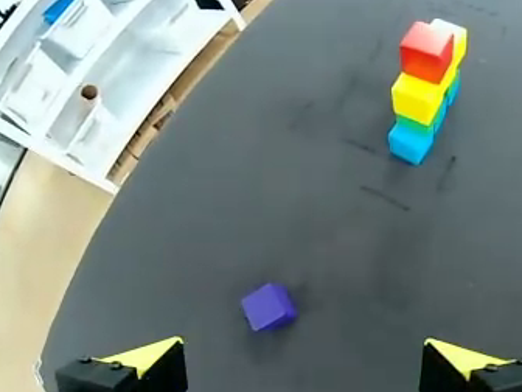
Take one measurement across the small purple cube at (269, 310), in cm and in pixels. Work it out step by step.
Actual size ≈ 3.3 cm
Edge pixels: (260, 289), (276, 326)
Size in pixels = √((276 − 260)² + (326 − 289)²) = 40 px
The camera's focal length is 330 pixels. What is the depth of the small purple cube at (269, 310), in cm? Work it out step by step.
Depth = focal length × actual size / size in pixels = 330 × 3.3 / 40 = 27.2 cm
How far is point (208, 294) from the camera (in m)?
0.309
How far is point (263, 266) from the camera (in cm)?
30.0
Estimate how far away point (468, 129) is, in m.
0.276
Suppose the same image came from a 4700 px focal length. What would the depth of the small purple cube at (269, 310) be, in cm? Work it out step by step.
Depth = focal length × actual size / size in pixels = 4700 × 3.3 / 40 = 387.8 cm
